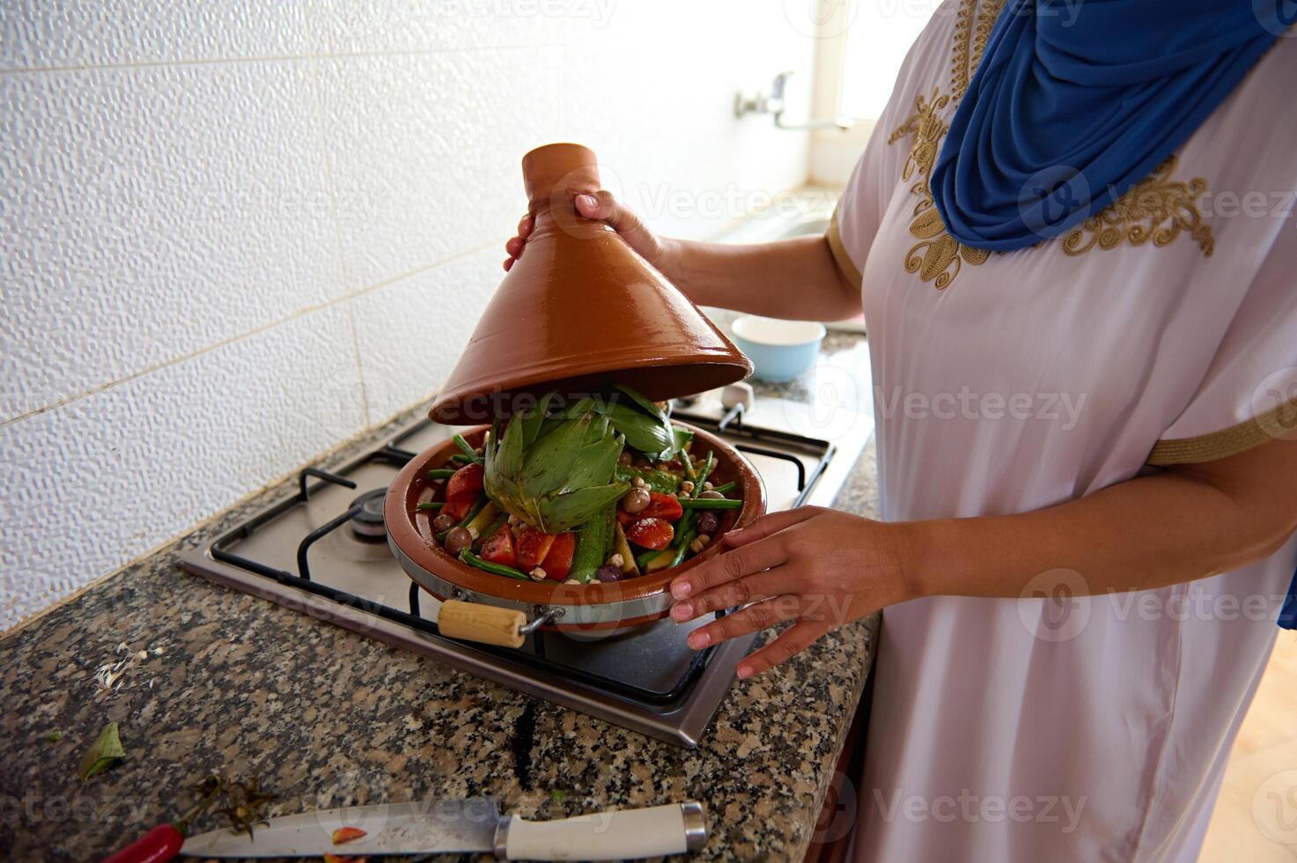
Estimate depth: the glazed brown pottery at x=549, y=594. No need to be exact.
26 inches
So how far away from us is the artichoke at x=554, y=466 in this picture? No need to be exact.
28 inches
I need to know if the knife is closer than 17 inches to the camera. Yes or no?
no
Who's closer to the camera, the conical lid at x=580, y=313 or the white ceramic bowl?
the conical lid
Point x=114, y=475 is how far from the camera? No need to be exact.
33 inches
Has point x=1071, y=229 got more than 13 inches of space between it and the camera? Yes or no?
yes
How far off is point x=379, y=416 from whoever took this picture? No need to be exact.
44 inches
